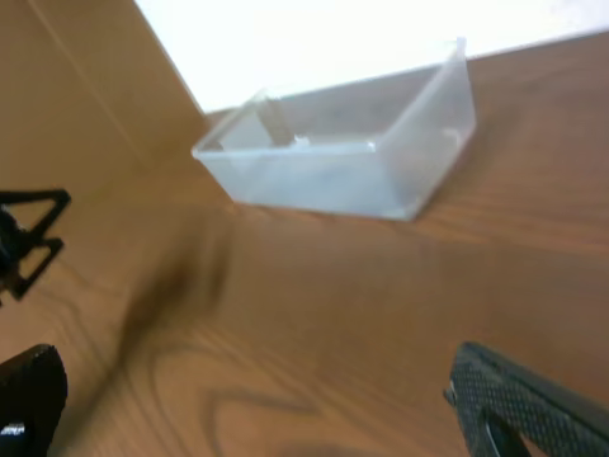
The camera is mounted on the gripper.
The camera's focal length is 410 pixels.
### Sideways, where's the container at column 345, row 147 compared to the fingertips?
right by 8.2 cm

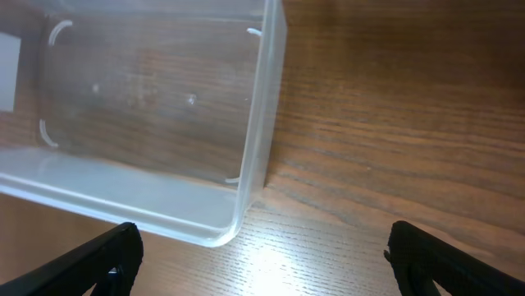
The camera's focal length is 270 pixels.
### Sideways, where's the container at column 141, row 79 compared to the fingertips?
left by 12.8 cm

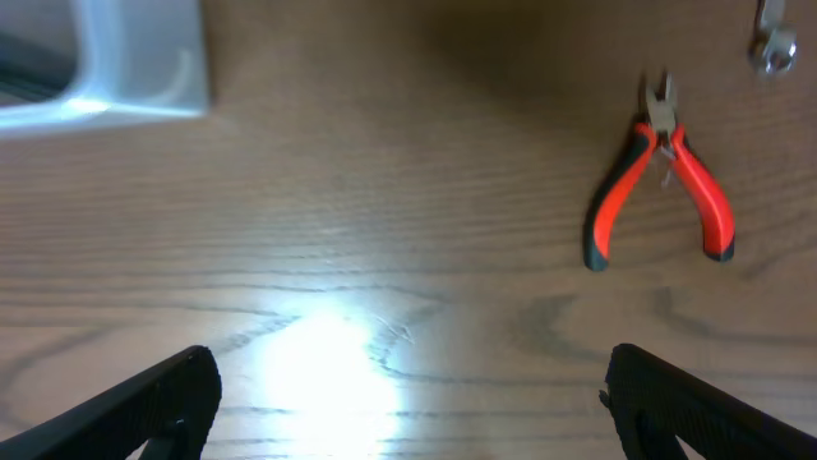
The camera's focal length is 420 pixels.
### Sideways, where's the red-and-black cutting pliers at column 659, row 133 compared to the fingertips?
right by 13.5 cm

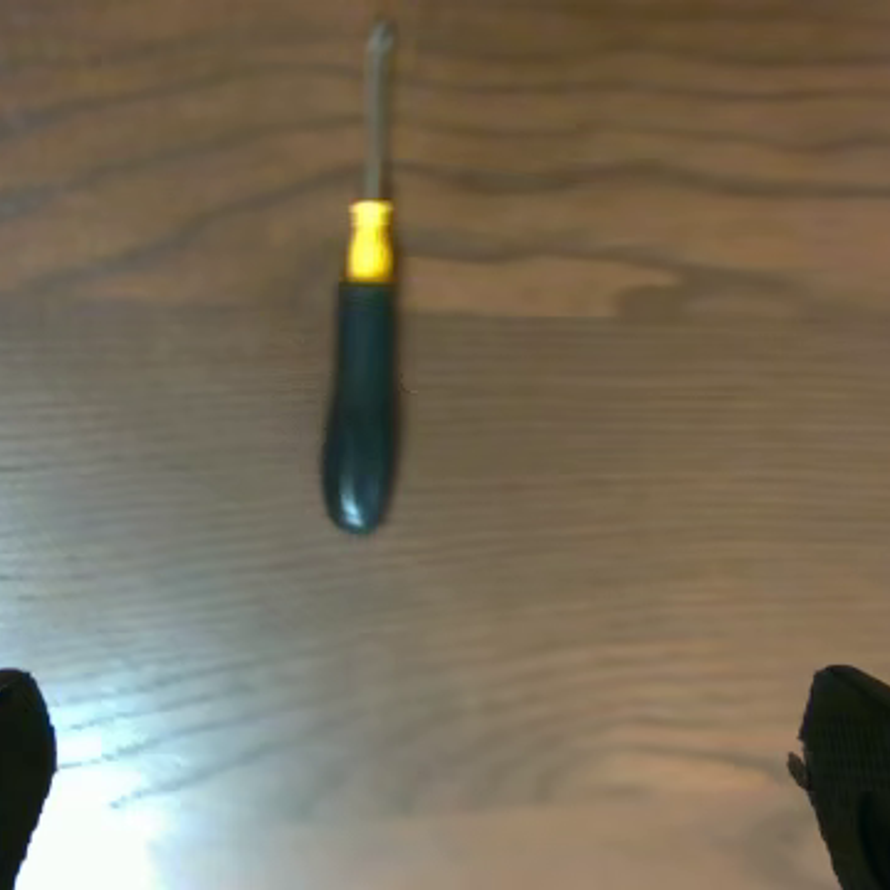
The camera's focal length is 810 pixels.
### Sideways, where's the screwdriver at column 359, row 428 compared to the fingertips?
left by 1.6 cm

